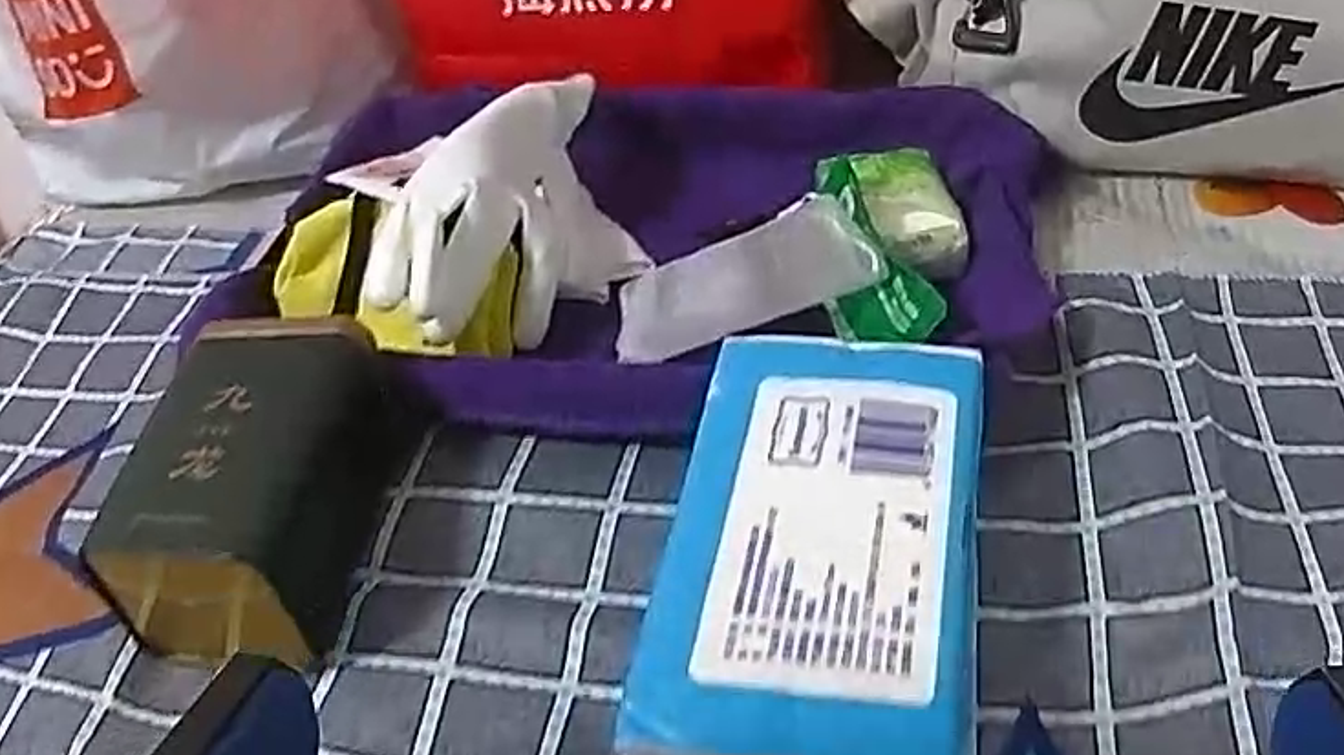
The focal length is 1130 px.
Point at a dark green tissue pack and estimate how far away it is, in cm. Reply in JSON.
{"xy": [238, 503], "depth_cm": 32.9}
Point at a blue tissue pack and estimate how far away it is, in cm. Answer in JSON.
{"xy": [812, 584], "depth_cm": 30.4}
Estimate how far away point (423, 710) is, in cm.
34.0
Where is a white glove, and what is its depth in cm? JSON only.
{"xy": [481, 181], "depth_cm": 43.6}
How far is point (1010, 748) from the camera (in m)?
0.321
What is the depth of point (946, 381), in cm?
36.2
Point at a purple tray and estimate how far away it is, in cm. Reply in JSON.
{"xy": [957, 152], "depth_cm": 52.4}
